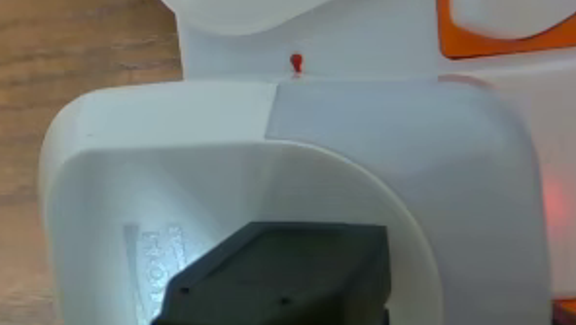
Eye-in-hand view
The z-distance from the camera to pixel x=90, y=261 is 8.6 cm.
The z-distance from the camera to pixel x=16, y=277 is 16.1 cm.
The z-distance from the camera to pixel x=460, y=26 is 9.7 cm.
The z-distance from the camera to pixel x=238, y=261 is 6.1 cm.
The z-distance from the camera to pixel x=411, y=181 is 7.2 cm.
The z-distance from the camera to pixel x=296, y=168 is 7.3 cm.
